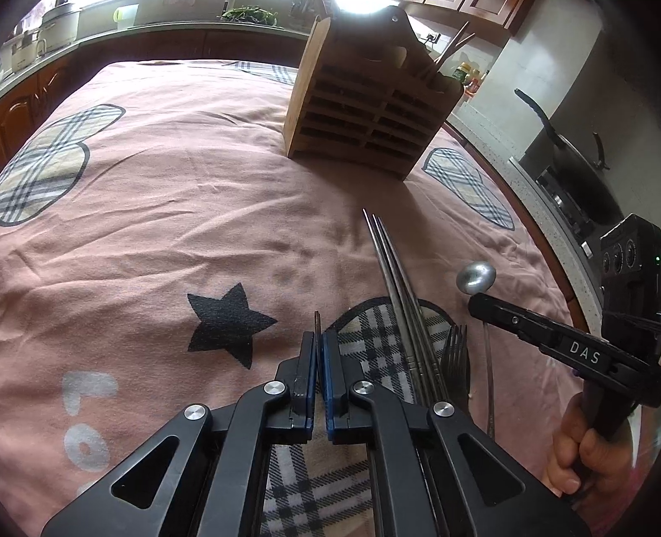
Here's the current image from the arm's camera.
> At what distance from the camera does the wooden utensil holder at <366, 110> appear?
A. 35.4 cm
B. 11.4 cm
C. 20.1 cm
C.
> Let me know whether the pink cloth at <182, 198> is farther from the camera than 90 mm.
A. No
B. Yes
B.
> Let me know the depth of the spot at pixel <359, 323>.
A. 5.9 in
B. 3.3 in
A.
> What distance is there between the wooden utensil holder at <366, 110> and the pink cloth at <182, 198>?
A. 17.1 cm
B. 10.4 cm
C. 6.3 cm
A.
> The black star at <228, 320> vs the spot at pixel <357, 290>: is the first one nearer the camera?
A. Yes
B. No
A.
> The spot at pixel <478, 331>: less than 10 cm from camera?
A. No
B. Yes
A.
